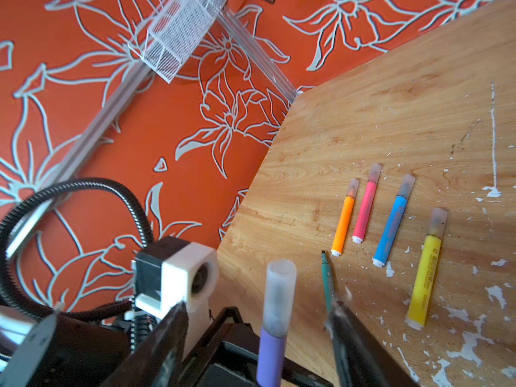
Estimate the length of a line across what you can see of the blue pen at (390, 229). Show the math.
Actual span ≈ 13.5 cm
Endpoints: (377, 266), (411, 175)
Span in pixels = √((411 − 377)² + (266 − 175)²) = 97 px
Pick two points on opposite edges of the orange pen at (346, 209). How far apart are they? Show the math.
Actual span ≈ 13.6 cm
Endpoints: (335, 256), (354, 178)
Span in pixels = √((354 − 335)² + (256 − 178)²) = 80 px
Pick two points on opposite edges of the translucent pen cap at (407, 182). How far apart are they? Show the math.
Actual span ≈ 3.4 cm
Endpoints: (402, 196), (411, 174)
Span in pixels = √((411 − 402)² + (196 − 174)²) = 24 px
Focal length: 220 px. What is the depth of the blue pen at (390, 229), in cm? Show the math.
Depth = focal length × actual span / span in pixels = 220 × 13.5 / 97 = 30.6 cm
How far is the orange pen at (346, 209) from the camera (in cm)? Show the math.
Depth = focal length × actual span / span in pixels = 220 × 13.6 / 80 = 37.4 cm
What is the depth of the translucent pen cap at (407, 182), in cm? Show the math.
Depth = focal length × actual span / span in pixels = 220 × 3.4 / 24 = 31.2 cm
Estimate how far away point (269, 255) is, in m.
0.478
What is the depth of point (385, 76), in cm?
49.5
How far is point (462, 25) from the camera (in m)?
0.403
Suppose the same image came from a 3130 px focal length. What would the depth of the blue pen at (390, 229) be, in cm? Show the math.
Depth = focal length × actual span / span in pixels = 3130 × 13.5 / 97 = 435.6 cm
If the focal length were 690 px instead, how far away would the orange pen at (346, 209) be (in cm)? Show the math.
Depth = focal length × actual span / span in pixels = 690 × 13.6 / 80 = 117.3 cm
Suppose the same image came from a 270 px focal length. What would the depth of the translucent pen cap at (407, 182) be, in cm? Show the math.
Depth = focal length × actual span / span in pixels = 270 × 3.4 / 24 = 38.2 cm
